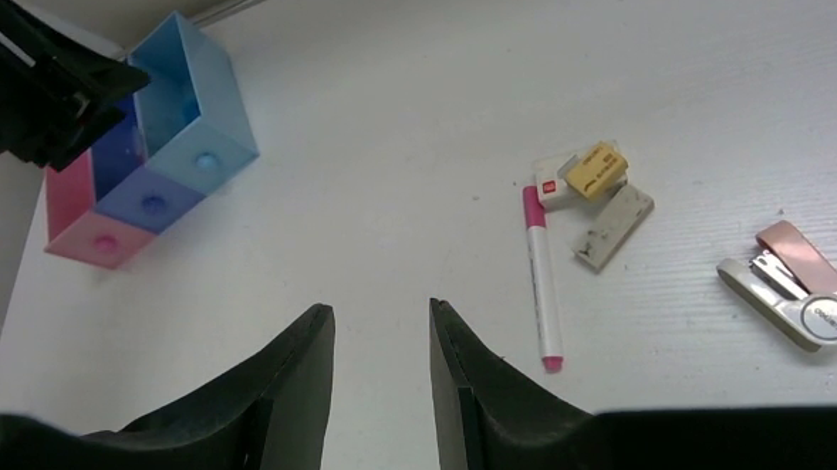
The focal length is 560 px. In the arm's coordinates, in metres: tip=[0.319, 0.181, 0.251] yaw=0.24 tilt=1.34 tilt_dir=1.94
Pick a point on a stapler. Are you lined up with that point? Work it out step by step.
Stapler: pixel (796, 298)
Going straight down, the gripper lands at: (588, 410)
Error right in the picture ≈ 0.114 m
Error up in the picture ≈ 0.041 m
Picture right, in the arm's axes = (cos(yaw), sin(yaw)) = (cos(0.24), sin(0.24)) = (0.971, 0.238)
Picture up, in the arm's axes = (-sin(yaw), cos(yaw)) = (-0.238, 0.971)
Move = error right × picture right + error up × picture up = 0.114 × (0.971, 0.238) + 0.041 × (-0.238, 0.971) = (0.101, 0.067) m
Target = tip + move = (0.319, 0.181) + (0.101, 0.067) = (0.420, 0.248) m
Distance to move = √(0.101² + 0.067²) = 0.121 m
Lined up (within 0.02 m)? 0.121 ≥ 0.02, so no
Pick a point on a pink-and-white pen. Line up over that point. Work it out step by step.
Pink-and-white pen: pixel (540, 271)
Going straight down, the gripper lands at: (588, 410)
Error right in the picture ≈ -0.015 m
Error up in the picture ≈ 0.087 m
Picture right, in the arm's axes = (cos(yaw), sin(yaw)) = (cos(0.24), sin(0.24)) = (0.971, 0.238)
Picture up, in the arm's axes = (-sin(yaw), cos(yaw)) = (-0.238, 0.971)
Move = error right × picture right + error up × picture up = -0.015 × (0.971, 0.238) + 0.087 × (-0.238, 0.971) = (-0.035, 0.081) m
Target = tip + move = (0.319, 0.181) + (-0.035, 0.081) = (0.284, 0.262) m
Distance to move = √((-0.035)² + 0.081²) = 0.088 m
Lined up before moving (within 0.02 m)? 0.088 ≥ 0.02, so no
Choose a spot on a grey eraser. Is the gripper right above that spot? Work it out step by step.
Grey eraser: pixel (614, 223)
Going straight down, the gripper lands at: (588, 410)
Error right in the picture ≈ 0.036 m
Error up in the picture ≈ 0.105 m
Picture right, in the arm's axes = (cos(yaw), sin(yaw)) = (cos(0.24), sin(0.24)) = (0.971, 0.238)
Picture up, in the arm's axes = (-sin(yaw), cos(yaw)) = (-0.238, 0.971)
Move = error right × picture right + error up × picture up = 0.036 × (0.971, 0.238) + 0.105 × (-0.238, 0.971) = (0.010, 0.111) m
Target = tip + move = (0.319, 0.181) + (0.010, 0.111) = (0.329, 0.292) m
Distance to move = √(0.010² + 0.111²) = 0.111 m
Lined up (within 0.02 m)? 0.111 ≥ 0.02, so no
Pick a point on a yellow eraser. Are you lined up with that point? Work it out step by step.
Yellow eraser: pixel (596, 168)
Going straight down, the gripper lands at: (588, 410)
Error right in the picture ≈ 0.033 m
Error up in the picture ≈ 0.136 m
Picture right, in the arm's axes = (cos(yaw), sin(yaw)) = (cos(0.24), sin(0.24)) = (0.971, 0.238)
Picture up, in the arm's axes = (-sin(yaw), cos(yaw)) = (-0.238, 0.971)
Move = error right × picture right + error up × picture up = 0.033 × (0.971, 0.238) + 0.136 × (-0.238, 0.971) = (0.000, 0.140) m
Target = tip + move = (0.319, 0.181) + (0.000, 0.140) = (0.319, 0.321) m
Distance to move = √(0.000² + 0.140²) = 0.140 m
Lined up (within 0.02 m)? 0.140 ≥ 0.02, so no
